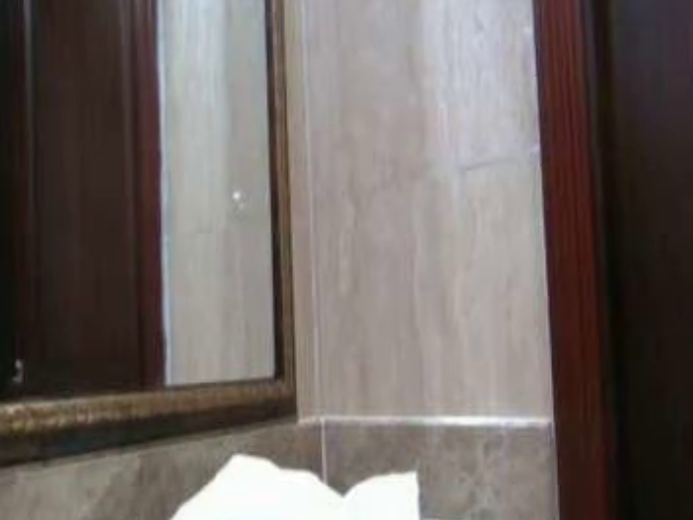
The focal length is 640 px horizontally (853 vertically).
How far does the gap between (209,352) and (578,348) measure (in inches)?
26.29

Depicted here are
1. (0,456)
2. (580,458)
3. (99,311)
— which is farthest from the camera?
(99,311)

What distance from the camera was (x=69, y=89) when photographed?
1660 millimetres

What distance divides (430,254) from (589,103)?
0.270 m

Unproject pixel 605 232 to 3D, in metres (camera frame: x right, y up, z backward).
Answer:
(0.345, 0.024, -0.933)

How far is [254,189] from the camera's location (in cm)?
122.9

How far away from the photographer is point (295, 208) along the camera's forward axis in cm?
114.9

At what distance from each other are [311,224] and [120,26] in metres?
0.760

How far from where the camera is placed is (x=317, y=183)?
116.5 centimetres

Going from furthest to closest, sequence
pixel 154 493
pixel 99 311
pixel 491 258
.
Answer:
1. pixel 99 311
2. pixel 491 258
3. pixel 154 493

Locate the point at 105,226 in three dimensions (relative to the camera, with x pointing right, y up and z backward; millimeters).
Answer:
(-604, 63, -1548)

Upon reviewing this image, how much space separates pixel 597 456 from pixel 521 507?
0.381 feet

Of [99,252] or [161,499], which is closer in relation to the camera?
[161,499]

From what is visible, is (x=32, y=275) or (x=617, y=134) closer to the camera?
(x=617, y=134)

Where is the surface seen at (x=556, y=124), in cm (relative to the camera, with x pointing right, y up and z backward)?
(28.3, 13.7, -95.1)

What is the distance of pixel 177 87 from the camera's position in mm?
1329

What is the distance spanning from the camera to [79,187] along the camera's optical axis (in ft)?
5.278

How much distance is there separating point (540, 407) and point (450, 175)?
0.297 m

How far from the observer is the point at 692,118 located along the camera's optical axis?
98.0 cm

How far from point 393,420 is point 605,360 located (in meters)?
0.313

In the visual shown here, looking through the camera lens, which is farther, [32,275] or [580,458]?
[32,275]

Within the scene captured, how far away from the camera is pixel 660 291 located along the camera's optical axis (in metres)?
0.978

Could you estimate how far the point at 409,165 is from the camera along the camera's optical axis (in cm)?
108.6
